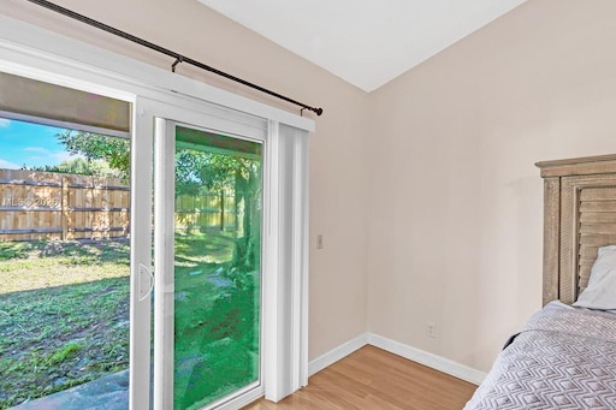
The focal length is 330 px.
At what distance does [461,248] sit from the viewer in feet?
8.45

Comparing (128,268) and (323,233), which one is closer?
(128,268)

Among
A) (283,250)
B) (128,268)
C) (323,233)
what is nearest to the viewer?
(128,268)

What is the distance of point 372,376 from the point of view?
2.51 metres

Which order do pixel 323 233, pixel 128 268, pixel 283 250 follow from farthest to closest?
pixel 323 233
pixel 283 250
pixel 128 268

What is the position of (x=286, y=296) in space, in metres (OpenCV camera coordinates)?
(-0.15, 0.62, 2.21)

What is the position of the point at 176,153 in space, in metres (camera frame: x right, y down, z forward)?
(-0.72, -0.28, 1.72)

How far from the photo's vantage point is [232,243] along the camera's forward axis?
2.05 m

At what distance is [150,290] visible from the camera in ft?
5.29

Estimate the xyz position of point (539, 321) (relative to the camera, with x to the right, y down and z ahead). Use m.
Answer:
(1.04, 0.53, 1.54)

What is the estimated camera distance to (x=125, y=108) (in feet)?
5.76

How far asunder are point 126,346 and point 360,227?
201 centimetres

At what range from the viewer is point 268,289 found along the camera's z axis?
2.20 metres

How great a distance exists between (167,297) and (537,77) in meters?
2.69

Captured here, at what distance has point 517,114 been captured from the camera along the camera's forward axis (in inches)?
91.8

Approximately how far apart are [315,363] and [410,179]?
5.51 ft

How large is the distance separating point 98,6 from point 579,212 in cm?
273

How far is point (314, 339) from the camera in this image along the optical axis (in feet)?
8.40

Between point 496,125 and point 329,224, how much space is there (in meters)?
1.40

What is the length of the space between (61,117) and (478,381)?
3157 mm

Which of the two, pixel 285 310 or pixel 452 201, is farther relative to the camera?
pixel 452 201

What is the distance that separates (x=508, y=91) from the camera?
7.76 feet
